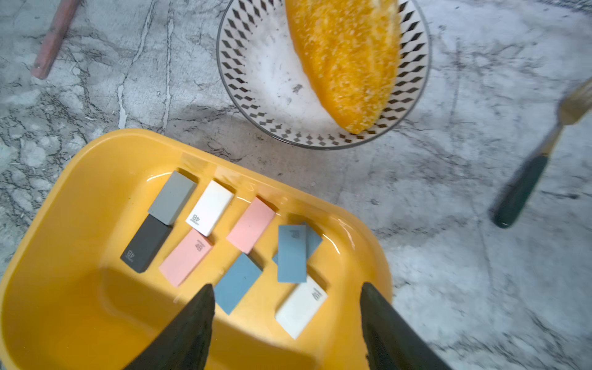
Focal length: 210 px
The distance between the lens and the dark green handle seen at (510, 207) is 20 centimeters.
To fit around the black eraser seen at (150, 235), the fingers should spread 3 centimeters.
